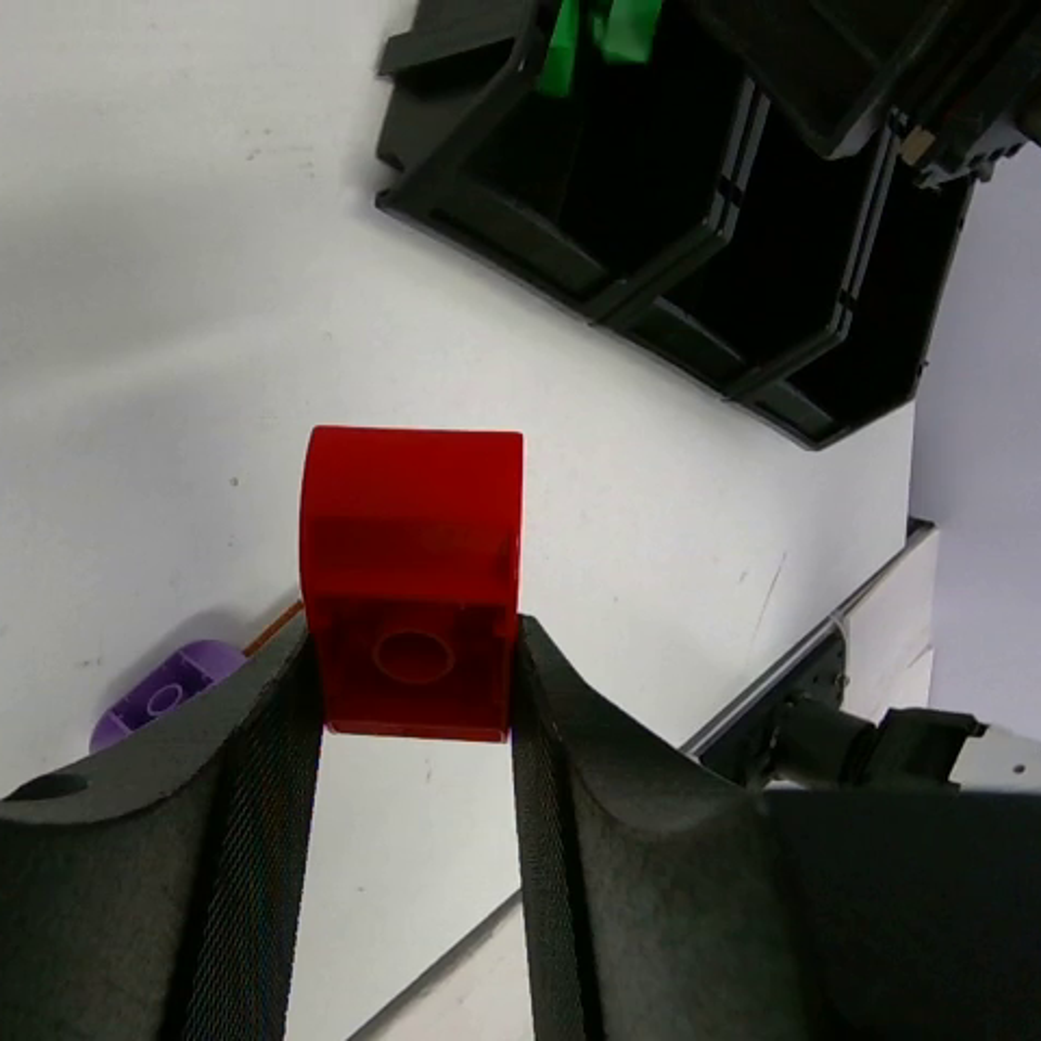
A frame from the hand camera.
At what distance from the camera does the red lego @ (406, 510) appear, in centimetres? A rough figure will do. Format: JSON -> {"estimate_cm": 12}
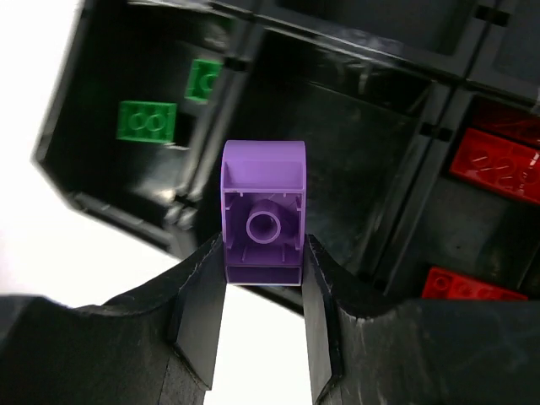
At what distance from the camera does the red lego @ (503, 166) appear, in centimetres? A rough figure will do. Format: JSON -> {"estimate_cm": 22}
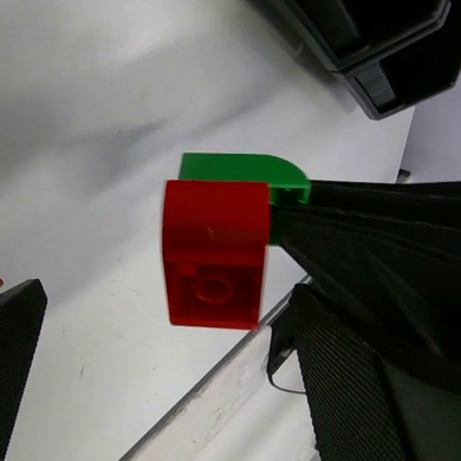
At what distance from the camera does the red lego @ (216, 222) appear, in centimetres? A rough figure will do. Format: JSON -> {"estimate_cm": 14}
